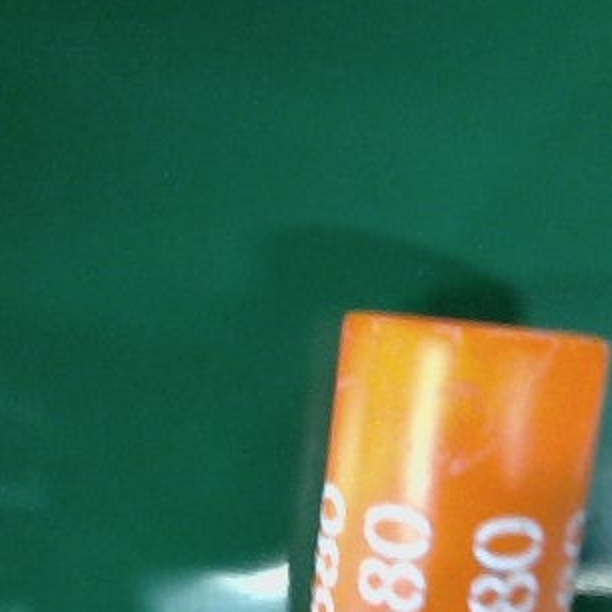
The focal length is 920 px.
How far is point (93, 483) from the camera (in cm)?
17.7
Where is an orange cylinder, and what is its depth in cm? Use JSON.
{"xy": [463, 445], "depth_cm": 14.3}
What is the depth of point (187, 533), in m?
0.182
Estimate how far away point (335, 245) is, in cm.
17.5
